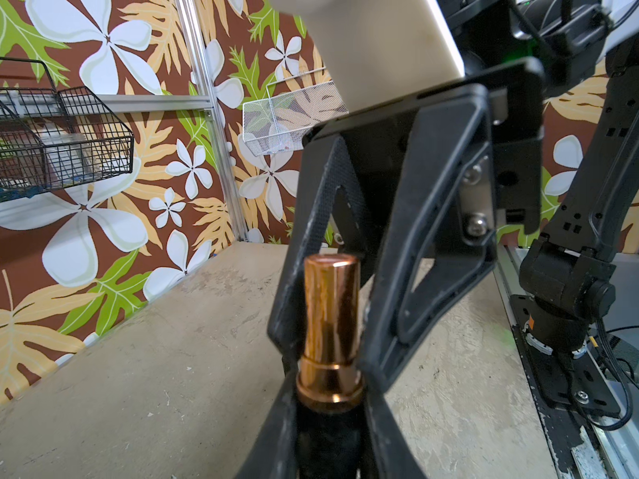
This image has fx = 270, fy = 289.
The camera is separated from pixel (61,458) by 34 cm.
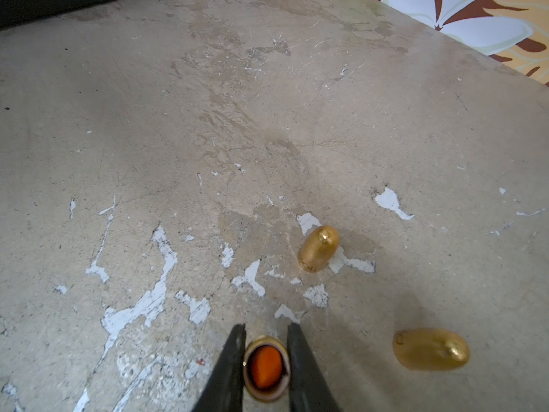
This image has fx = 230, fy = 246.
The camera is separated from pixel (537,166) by 24 cm.
